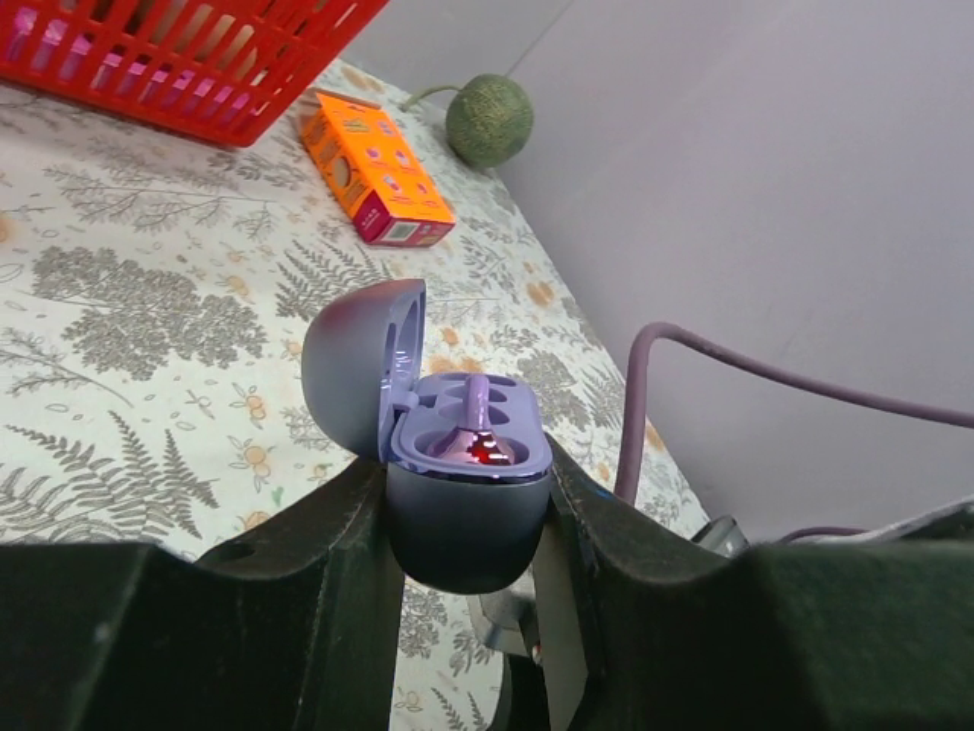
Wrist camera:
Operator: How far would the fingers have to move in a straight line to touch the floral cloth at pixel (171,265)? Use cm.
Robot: 30.9 centimetres
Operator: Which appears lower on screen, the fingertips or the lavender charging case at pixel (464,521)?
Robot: The lavender charging case at pixel (464,521)
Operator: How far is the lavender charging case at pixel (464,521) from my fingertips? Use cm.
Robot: 5.8 centimetres
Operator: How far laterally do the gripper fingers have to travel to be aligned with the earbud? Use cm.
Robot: Right by 0.1 centimetres
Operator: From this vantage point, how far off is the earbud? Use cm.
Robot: 9.8 centimetres
